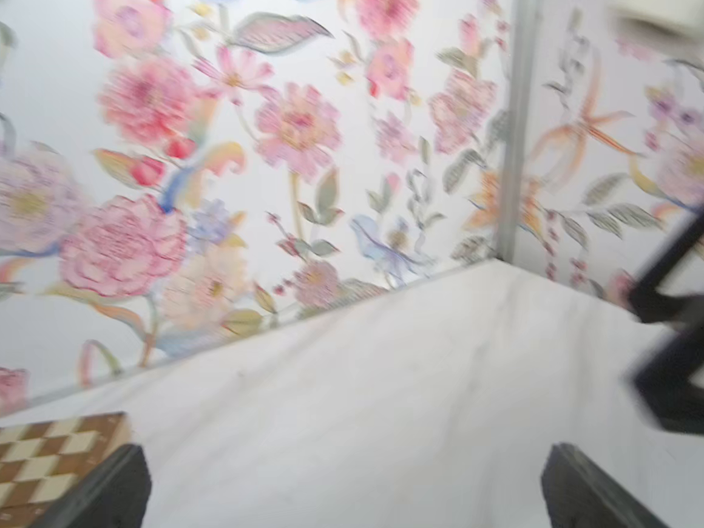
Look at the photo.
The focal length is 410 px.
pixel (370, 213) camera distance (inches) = 30.5
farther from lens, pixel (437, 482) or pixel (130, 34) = pixel (130, 34)
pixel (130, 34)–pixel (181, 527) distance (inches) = 20.5
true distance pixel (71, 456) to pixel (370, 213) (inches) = 21.6
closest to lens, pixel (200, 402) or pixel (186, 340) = pixel (200, 402)
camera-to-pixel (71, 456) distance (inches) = 15.9
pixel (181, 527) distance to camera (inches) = 14.7
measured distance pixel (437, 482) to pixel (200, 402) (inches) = 11.7
